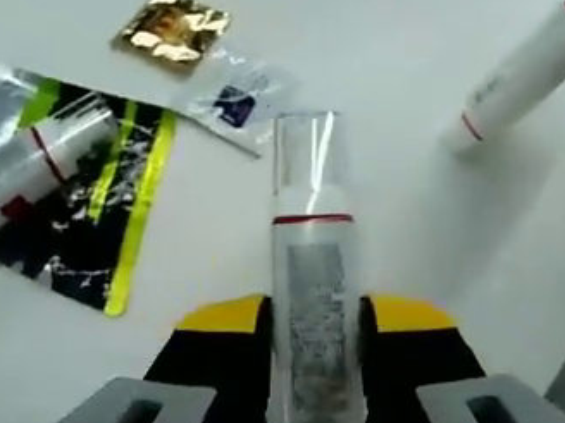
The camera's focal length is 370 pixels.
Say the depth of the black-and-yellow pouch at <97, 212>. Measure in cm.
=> 17.6
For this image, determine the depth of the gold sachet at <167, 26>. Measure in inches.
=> 8.5
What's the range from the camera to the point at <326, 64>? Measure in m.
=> 0.238
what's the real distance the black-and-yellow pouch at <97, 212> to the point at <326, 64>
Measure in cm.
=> 17.7
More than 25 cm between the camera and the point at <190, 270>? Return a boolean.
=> False
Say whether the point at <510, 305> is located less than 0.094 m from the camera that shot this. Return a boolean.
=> False
